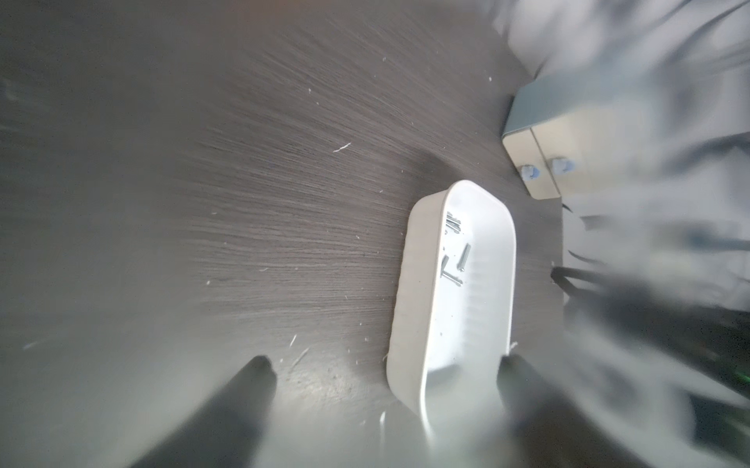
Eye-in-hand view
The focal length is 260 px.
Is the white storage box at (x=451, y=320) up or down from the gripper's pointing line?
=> down
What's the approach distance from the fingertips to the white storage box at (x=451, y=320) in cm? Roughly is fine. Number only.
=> 20
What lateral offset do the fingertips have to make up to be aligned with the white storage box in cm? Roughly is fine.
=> 10 to the right
